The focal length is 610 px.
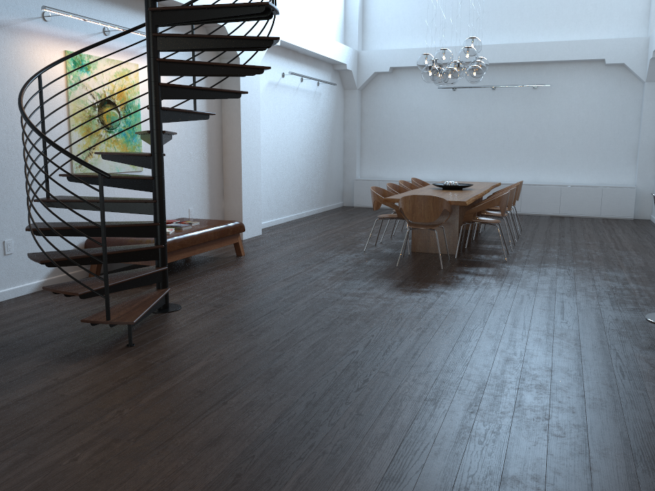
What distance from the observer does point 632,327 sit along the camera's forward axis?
472 centimetres

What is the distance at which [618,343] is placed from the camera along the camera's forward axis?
434cm

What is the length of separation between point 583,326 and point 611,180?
27.2 feet

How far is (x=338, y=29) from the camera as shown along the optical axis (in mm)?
12772

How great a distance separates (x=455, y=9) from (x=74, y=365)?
11167 millimetres

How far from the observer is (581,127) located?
12.0 metres

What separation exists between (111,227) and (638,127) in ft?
34.4

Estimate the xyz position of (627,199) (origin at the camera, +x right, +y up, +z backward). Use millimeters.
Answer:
(5663, 872, -11521)

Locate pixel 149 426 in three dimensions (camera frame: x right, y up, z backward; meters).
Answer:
(-0.88, -0.90, -3.04)

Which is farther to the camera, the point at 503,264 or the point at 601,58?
the point at 601,58

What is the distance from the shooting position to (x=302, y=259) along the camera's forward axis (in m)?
7.38

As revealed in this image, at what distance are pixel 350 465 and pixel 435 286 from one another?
354 cm

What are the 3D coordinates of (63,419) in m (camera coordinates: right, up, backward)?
(-1.34, -0.88, -3.11)

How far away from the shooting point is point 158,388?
3512mm

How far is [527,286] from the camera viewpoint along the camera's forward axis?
19.9 feet

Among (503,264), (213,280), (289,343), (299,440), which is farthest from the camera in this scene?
(503,264)

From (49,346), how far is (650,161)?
11.0 meters

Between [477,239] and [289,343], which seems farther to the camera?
[477,239]

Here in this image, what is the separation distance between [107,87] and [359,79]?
7.61 meters

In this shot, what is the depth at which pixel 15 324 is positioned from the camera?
15.4 feet

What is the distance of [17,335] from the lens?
4.44m

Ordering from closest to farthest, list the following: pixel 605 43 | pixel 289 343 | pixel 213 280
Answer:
1. pixel 289 343
2. pixel 213 280
3. pixel 605 43

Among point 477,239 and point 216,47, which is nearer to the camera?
point 216,47
